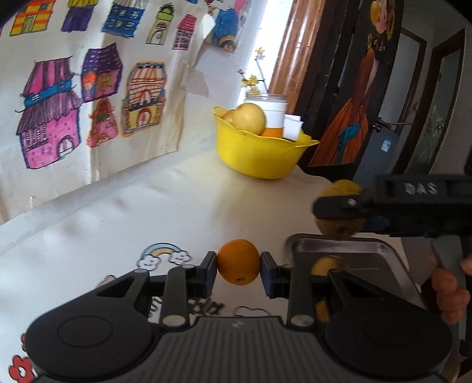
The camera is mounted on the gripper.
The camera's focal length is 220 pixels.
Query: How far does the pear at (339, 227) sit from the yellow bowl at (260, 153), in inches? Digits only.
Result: 8.8
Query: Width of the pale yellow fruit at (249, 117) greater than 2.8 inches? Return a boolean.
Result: false
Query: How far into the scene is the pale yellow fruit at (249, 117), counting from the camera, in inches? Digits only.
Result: 12.7
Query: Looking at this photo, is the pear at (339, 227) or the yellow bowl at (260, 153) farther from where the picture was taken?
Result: yellow bowl
